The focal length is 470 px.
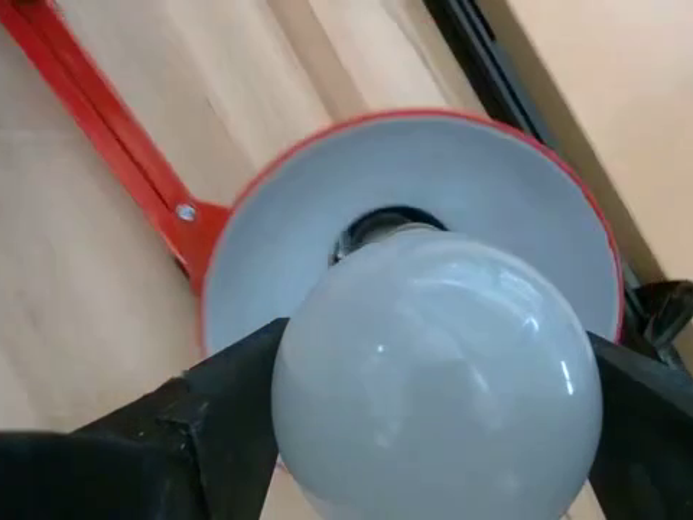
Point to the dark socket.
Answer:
(383, 228)

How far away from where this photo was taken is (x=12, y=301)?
0.652 ft

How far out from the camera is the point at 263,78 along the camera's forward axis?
0.277m

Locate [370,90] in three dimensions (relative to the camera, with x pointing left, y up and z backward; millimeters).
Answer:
(-16, 111, -307)

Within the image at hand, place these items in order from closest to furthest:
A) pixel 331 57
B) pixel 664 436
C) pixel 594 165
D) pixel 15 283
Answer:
pixel 664 436 → pixel 15 283 → pixel 331 57 → pixel 594 165

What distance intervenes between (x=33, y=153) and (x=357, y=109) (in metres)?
0.173

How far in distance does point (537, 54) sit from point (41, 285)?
383mm

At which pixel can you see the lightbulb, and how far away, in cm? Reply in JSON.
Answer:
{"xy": [436, 371], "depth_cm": 7.1}

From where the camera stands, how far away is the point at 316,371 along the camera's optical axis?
76 millimetres

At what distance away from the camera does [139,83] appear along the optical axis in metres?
0.247

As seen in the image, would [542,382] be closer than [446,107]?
Yes

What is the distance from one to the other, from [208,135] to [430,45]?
186mm

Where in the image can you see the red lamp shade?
(345, 195)

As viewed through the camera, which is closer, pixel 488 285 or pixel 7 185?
pixel 488 285

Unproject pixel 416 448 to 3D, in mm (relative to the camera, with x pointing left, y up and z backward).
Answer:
(-11, -29, -70)

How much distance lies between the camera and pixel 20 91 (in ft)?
0.732

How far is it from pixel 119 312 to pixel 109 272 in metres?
0.019

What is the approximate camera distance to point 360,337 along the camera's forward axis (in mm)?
75

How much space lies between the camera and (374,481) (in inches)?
2.83

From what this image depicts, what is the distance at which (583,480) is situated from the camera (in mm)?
76
